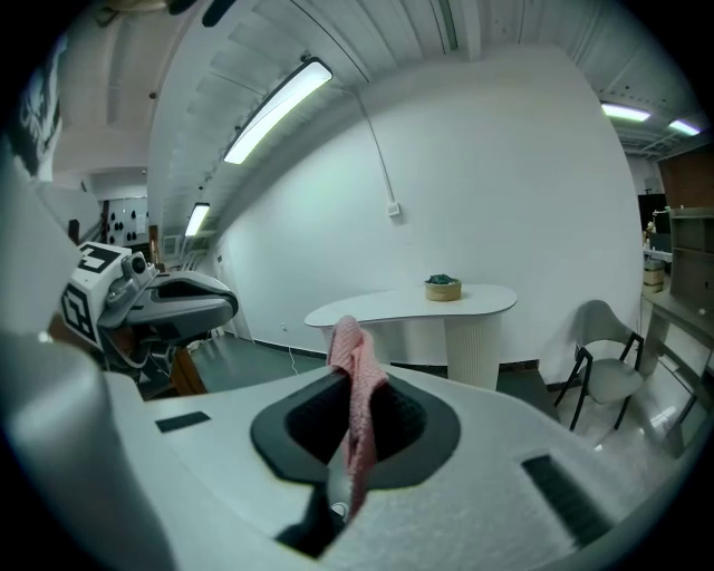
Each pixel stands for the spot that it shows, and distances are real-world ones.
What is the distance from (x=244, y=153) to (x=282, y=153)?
576 millimetres

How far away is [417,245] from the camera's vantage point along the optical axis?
1136mm

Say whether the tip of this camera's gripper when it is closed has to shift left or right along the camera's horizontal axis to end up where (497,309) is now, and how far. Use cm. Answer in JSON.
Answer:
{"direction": "right", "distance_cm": 53.2}

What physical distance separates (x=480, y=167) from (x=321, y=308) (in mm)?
1483

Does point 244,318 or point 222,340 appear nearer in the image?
point 244,318

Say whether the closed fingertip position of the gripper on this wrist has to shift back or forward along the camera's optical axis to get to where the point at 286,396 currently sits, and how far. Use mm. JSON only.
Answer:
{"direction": "back", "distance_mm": 49}

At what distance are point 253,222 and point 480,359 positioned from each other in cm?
274.1

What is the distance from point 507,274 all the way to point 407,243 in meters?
0.712

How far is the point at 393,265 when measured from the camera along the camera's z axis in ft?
4.115

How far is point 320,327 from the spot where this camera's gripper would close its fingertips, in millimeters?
812

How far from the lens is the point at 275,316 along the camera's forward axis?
7.205 feet

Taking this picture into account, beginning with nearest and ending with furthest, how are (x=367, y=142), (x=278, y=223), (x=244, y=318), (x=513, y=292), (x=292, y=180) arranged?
(x=513, y=292)
(x=367, y=142)
(x=292, y=180)
(x=278, y=223)
(x=244, y=318)

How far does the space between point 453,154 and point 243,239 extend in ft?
9.171

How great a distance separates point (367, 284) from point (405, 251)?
1.372 ft

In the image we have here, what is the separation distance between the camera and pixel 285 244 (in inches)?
70.68

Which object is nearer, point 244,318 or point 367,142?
point 367,142

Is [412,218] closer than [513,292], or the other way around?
[513,292]

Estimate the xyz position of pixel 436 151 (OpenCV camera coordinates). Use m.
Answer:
(0.546, -0.896, 0.918)

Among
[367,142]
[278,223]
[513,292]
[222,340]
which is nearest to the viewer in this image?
[513,292]

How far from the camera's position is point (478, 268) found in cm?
96.5

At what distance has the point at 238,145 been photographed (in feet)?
3.278

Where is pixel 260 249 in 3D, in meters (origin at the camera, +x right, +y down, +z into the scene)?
(-1.316, -0.429, 2.062)

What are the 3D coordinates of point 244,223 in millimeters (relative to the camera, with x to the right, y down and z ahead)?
(-1705, -867, 2180)

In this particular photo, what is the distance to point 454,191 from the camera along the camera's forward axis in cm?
93.6

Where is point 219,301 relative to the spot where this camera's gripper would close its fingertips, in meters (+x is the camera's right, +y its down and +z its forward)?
(-0.116, -0.034, 0.017)

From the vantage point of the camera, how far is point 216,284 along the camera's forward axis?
13.8 cm

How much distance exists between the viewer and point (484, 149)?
2.501ft
